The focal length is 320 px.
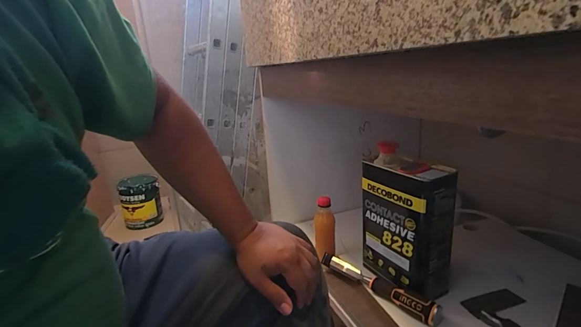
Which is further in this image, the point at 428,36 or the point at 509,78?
the point at 428,36

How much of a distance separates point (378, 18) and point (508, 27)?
0.157m

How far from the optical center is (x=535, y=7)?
217 millimetres

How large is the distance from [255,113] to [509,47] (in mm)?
747

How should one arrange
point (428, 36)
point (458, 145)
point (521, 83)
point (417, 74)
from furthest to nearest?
1. point (458, 145)
2. point (417, 74)
3. point (428, 36)
4. point (521, 83)

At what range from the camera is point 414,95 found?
1.234 ft

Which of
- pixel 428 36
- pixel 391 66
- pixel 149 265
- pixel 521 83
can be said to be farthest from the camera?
pixel 149 265

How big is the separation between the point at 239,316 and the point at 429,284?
1.132ft

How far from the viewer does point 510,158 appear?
80.6 cm

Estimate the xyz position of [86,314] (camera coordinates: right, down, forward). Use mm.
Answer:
(-168, 124, 265)

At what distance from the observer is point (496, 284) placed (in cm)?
63.1

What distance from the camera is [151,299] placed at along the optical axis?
40.9 cm

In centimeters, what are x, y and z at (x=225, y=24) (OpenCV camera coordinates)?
(-23.6, -50.3, 117.3)

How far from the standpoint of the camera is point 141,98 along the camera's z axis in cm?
35.0

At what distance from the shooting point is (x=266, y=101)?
980 mm

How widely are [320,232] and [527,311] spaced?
40.6 centimetres

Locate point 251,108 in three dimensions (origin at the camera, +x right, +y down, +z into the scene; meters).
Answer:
(-0.113, -0.163, 0.947)

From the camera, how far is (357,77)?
0.468m

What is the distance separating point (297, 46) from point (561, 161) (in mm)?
648

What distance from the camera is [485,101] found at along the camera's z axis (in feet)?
0.969

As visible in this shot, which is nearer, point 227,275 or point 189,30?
point 227,275

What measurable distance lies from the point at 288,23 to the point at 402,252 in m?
0.471

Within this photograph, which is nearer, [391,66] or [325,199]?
[391,66]
